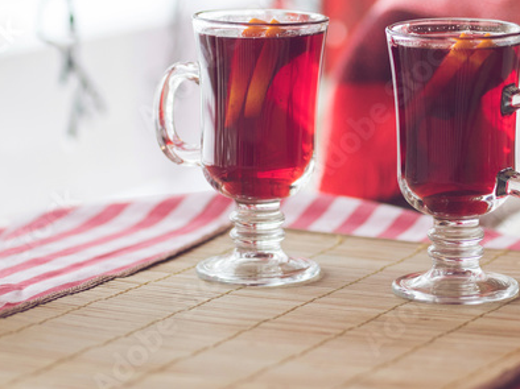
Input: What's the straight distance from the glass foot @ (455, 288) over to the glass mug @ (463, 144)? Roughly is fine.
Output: 77 millimeters.
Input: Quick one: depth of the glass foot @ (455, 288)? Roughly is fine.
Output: 962 millimeters.
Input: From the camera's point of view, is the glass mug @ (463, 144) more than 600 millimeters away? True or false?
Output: True.
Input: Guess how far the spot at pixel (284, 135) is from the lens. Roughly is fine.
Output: 988 millimeters.
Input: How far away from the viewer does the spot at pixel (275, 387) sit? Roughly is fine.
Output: 866 millimeters.
